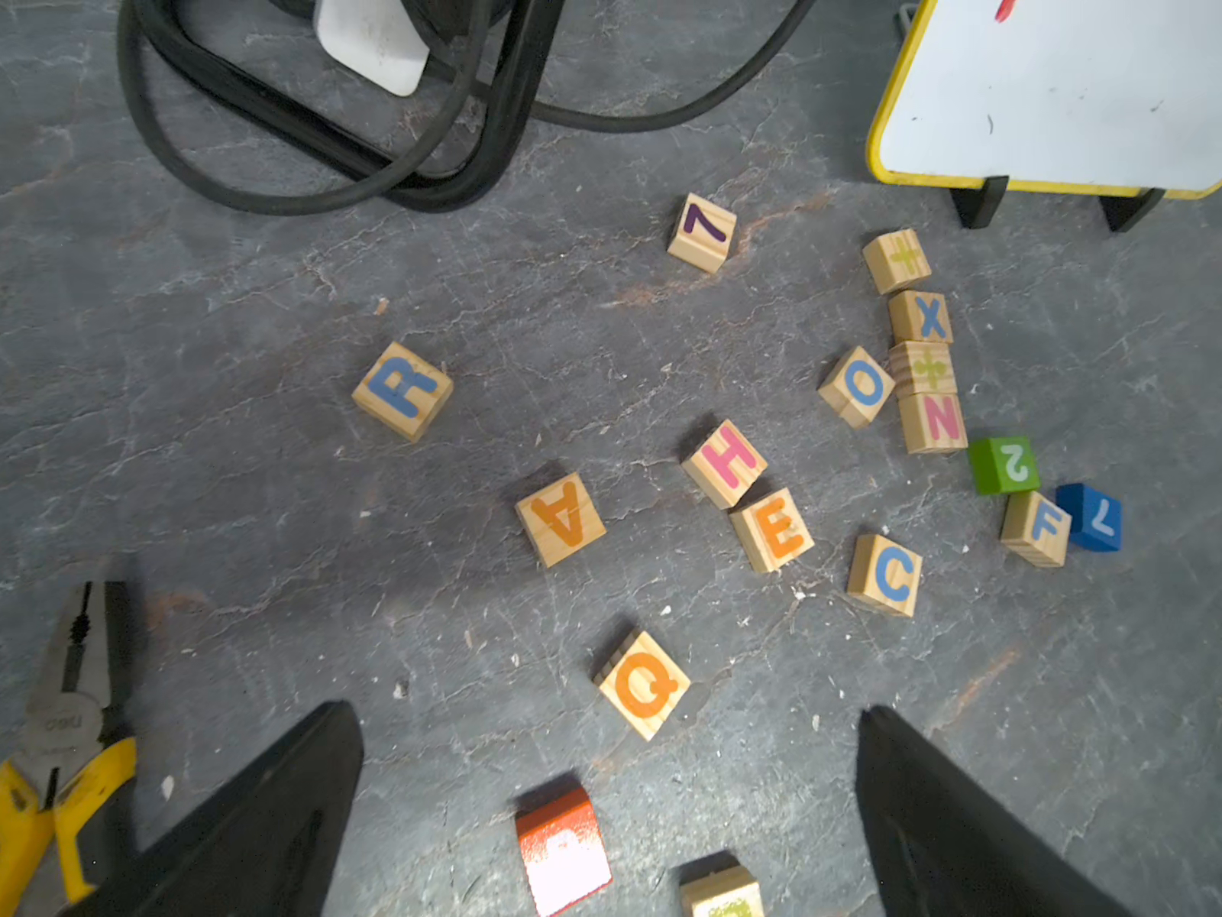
Teleop here, how wide is the block at x=405, y=390 so I can set the jaws?
A. 3.3cm
B. 4.9cm
=> A
Give me the range from the camera to the block at x=405, y=390.
A. 33.7cm
B. 21.8cm
=> B
